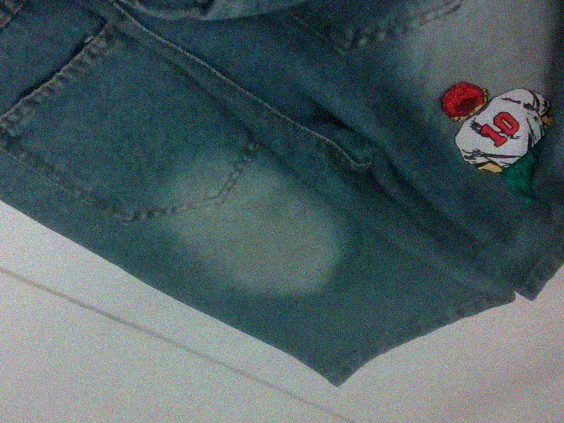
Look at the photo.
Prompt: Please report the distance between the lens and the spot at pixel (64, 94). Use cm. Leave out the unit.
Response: 31.8

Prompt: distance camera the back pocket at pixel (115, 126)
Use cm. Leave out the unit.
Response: 33.8

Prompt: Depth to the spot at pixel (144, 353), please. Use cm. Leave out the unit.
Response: 49.8

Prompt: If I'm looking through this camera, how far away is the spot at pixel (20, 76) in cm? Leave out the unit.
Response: 30.5

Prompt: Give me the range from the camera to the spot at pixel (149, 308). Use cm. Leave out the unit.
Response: 45.9

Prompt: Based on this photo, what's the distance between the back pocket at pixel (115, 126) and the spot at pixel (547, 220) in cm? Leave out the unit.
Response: 31.7

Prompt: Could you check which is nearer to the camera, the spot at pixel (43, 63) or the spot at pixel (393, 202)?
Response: spot at pixel (43, 63)

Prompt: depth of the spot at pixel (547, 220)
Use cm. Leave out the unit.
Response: 45.8

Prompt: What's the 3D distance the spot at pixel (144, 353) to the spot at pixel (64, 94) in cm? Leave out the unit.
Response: 25.4

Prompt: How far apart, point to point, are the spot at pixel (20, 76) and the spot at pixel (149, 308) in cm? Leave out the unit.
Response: 21.2

